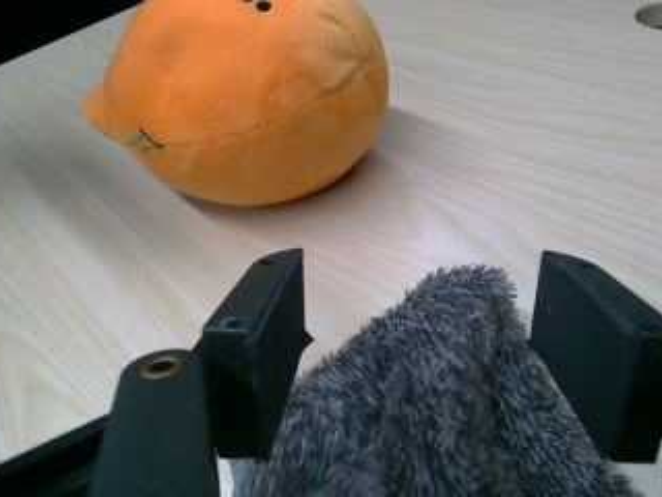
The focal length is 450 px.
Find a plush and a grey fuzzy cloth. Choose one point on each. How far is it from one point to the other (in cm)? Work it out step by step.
Plush: pixel (241, 94), depth ≈ 18.7 cm
Grey fuzzy cloth: pixel (429, 413), depth ≈ 11.3 cm
Gap across the image ≈ 12.6 cm
Depth gap = 18.7 − 11.3 = 7.4 cm
Total distance = √(gap across the image² + depth gap²) = √(12.6² + 7.4²) = 14.6 cm
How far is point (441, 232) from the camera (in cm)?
21.9
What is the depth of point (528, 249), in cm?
20.4
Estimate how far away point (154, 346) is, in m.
0.200
